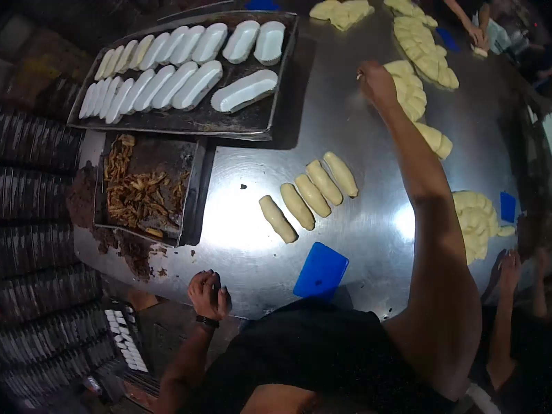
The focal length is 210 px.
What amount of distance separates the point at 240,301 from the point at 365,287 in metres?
0.30

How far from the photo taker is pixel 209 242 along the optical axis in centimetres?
48.9

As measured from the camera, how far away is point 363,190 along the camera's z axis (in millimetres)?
452

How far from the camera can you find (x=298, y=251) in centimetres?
46.0

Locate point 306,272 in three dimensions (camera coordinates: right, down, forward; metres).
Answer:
(0.068, 0.146, 0.457)

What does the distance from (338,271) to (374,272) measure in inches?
3.41

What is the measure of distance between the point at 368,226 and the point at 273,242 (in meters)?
0.22

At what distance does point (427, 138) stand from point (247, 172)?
0.47 m

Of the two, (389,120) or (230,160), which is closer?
(389,120)

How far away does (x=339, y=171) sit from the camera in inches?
17.02

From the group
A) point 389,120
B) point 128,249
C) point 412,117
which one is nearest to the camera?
point 389,120

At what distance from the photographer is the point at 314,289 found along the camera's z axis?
0.46 meters

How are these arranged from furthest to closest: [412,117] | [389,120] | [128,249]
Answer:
[128,249] > [412,117] > [389,120]

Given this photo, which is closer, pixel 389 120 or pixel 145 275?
pixel 389 120

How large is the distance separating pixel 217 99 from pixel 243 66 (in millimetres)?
134

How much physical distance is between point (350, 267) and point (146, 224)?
0.53m

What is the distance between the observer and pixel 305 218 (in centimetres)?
45.2

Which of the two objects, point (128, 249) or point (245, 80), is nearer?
point (245, 80)

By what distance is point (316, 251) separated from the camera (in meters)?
0.46

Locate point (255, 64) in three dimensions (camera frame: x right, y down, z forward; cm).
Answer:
(-5.0, -35.4, 43.9)

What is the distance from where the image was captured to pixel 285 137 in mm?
476

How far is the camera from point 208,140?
1.594ft

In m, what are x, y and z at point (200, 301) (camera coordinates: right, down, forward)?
(-0.174, 0.223, 0.439)
